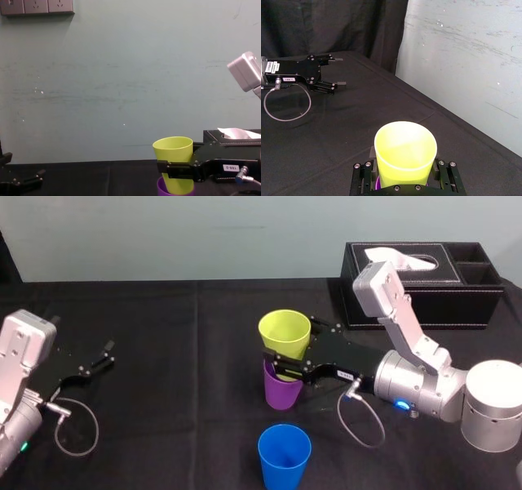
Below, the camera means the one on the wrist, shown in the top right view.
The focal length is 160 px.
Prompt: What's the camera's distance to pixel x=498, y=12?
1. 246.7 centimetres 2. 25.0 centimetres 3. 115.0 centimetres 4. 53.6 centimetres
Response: 4.

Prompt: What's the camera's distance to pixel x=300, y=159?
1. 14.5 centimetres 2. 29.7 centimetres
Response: 2.

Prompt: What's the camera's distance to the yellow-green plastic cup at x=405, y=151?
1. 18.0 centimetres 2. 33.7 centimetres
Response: 1.

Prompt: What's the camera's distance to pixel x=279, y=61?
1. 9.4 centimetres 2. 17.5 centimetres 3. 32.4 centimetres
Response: 3.

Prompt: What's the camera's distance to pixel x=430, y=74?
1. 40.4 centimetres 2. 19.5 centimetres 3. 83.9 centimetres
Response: 3.

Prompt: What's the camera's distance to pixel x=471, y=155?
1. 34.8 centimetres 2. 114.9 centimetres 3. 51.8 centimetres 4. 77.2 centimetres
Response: 1.

